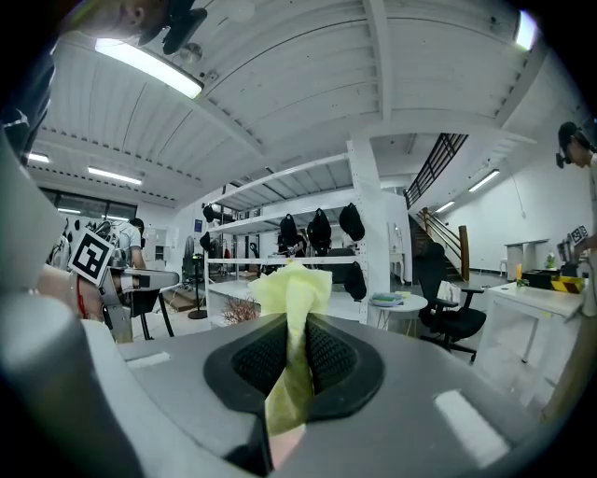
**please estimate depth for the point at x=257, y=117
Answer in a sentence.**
The distance from the camera to the point at x=257, y=117 is 1.49 m.

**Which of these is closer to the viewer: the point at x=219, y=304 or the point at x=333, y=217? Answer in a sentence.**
Depth-wise, of the point at x=219, y=304 and the point at x=333, y=217, the nearer is the point at x=333, y=217.

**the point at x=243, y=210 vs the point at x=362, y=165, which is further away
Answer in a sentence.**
Between the point at x=243, y=210 and the point at x=362, y=165, the greater distance from the camera belongs to the point at x=243, y=210.

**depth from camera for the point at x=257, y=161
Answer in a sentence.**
The picture puts the point at x=257, y=161 at a depth of 2.16 m.

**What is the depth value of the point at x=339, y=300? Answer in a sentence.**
In camera coordinates, the point at x=339, y=300 has a depth of 1.24 m.

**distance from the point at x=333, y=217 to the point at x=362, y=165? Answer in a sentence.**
Going straight from the point at x=333, y=217 to the point at x=362, y=165 covers 0.69 m.

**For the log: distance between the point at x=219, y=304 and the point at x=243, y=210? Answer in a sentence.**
The real-world distance between the point at x=219, y=304 and the point at x=243, y=210 is approximately 1.72 m.

